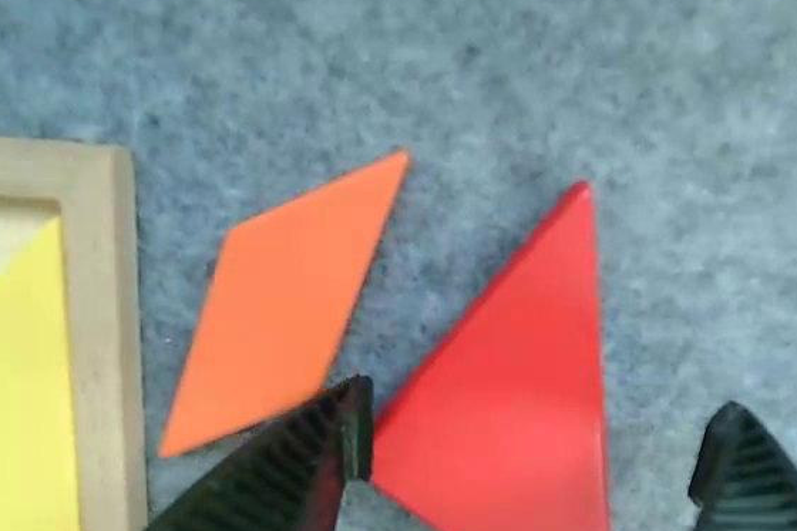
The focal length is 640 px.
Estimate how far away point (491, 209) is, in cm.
11.8
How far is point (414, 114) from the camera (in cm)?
11.5
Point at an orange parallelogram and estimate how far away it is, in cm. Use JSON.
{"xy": [282, 303], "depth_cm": 11.5}
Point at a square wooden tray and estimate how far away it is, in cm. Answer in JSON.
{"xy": [107, 346], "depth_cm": 11.8}
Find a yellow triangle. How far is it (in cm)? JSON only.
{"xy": [6, 390], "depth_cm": 12.1}
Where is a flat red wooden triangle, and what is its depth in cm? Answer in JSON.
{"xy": [534, 346], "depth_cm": 11.3}
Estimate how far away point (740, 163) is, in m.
0.12
